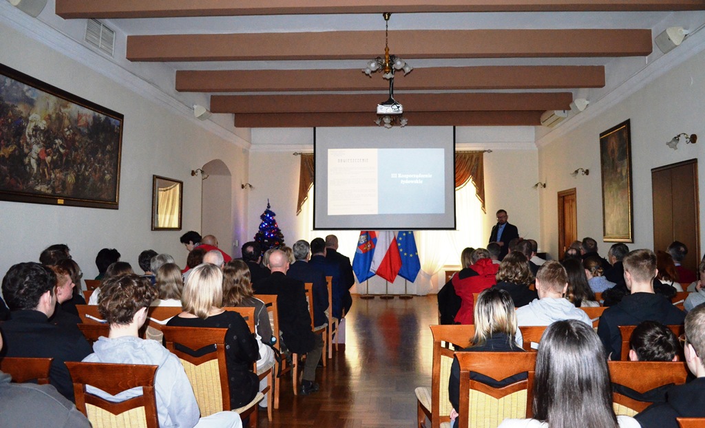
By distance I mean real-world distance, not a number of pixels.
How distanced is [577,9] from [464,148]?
21.2 feet

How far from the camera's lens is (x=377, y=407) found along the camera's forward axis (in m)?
3.93

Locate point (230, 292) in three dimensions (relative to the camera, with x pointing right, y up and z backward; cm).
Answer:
(-86, -55, -362)

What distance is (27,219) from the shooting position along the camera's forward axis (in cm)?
475

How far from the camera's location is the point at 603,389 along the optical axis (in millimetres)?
1403

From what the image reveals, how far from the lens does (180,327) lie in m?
2.54

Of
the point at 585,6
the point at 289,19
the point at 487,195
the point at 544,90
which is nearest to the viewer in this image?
the point at 585,6

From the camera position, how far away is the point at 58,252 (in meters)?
4.25

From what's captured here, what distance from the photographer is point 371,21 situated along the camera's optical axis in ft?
19.5

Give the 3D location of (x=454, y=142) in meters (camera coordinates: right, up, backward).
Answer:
(1.91, 1.35, -9.68)

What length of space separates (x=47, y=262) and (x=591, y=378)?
164 inches

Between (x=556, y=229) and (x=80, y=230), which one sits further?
(x=556, y=229)

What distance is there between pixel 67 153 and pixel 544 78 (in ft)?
20.5

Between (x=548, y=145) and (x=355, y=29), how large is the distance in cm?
598

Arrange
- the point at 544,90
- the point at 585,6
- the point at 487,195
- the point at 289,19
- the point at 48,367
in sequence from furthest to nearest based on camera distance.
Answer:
the point at 487,195 → the point at 544,90 → the point at 289,19 → the point at 585,6 → the point at 48,367

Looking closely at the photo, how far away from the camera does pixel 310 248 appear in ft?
20.3

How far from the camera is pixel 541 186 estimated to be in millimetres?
11039

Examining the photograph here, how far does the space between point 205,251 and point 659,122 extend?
5485 millimetres

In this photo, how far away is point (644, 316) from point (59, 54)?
18.2 feet

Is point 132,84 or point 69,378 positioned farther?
point 132,84

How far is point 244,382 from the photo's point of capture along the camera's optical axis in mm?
2865

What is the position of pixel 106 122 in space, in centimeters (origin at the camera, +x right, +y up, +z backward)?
(-287, 106, -600)
